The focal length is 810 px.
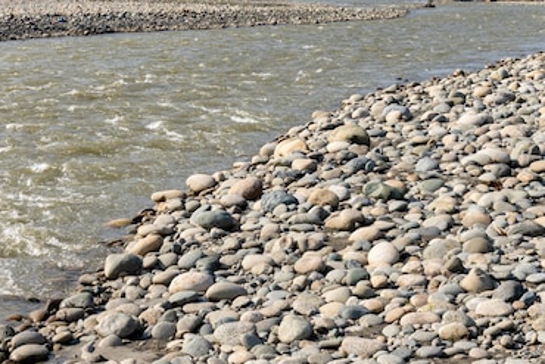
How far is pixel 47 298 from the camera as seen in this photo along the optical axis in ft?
22.9

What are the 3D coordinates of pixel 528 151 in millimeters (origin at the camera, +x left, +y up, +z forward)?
(-3040, 374, 9838)

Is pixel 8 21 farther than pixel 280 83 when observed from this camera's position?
Yes

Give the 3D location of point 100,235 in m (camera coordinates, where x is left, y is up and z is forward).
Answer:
(1.83, -0.57, 8.61)

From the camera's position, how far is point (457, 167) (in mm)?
9667

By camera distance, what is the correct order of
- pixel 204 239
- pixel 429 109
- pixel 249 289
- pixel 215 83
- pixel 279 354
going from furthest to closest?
pixel 215 83
pixel 429 109
pixel 204 239
pixel 249 289
pixel 279 354

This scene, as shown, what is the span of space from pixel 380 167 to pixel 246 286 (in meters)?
3.74

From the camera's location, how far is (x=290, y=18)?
52435mm

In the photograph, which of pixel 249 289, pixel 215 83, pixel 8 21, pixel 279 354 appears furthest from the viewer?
pixel 8 21

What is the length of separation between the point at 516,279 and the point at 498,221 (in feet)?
4.49

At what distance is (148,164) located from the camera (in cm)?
1181

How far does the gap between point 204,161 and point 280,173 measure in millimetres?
2284

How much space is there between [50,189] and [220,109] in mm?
6763

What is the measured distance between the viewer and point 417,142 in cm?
1121

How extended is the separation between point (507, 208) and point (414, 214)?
864mm

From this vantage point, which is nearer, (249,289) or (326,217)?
(249,289)

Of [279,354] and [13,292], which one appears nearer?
[279,354]

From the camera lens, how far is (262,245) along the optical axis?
766 cm

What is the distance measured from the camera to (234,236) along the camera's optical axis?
26.1ft

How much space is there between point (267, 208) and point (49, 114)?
28.5 feet

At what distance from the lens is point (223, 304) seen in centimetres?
642

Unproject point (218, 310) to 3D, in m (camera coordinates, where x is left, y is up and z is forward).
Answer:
(0.41, -0.98, 6.26)

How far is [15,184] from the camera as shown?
10425 millimetres
